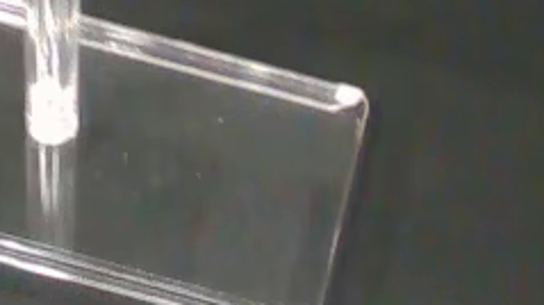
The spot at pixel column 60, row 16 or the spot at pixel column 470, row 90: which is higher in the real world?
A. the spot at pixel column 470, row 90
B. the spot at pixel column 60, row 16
B. the spot at pixel column 60, row 16

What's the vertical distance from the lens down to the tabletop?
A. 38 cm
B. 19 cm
A. 38 cm

